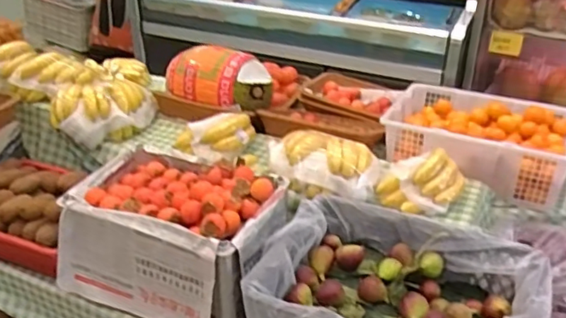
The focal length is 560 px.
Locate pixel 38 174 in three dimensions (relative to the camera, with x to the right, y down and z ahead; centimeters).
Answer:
(-63.3, 3.9, 144.4)

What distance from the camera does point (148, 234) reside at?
3.550 ft

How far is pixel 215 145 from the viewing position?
1.424m

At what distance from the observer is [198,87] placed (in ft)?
5.249

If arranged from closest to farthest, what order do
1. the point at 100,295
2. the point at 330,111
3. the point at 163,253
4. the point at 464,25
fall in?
the point at 163,253 → the point at 100,295 → the point at 330,111 → the point at 464,25

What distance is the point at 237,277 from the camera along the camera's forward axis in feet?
3.498

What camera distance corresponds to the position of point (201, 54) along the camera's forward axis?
5.318 feet

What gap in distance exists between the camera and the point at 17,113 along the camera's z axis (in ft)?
5.127

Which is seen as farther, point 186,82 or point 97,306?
point 186,82

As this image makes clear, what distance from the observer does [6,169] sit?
1427 millimetres

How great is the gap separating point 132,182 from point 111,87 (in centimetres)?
39.2

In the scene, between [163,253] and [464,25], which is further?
[464,25]

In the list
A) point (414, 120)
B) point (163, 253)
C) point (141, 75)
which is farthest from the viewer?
point (141, 75)

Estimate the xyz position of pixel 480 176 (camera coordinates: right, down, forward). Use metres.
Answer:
(0.515, 0.045, 1.451)

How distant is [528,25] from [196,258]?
7.429 ft

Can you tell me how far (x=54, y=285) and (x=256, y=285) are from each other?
0.536 m

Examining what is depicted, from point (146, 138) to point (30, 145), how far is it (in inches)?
13.21

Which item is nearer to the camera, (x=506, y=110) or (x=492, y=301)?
(x=492, y=301)

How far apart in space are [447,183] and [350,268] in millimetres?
305

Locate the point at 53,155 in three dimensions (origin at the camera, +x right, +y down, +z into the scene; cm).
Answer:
(-65.2, -1.1, 158.3)

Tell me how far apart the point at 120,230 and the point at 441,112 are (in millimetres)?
1009

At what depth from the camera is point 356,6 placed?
2.870 meters

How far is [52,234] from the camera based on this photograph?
125.2cm
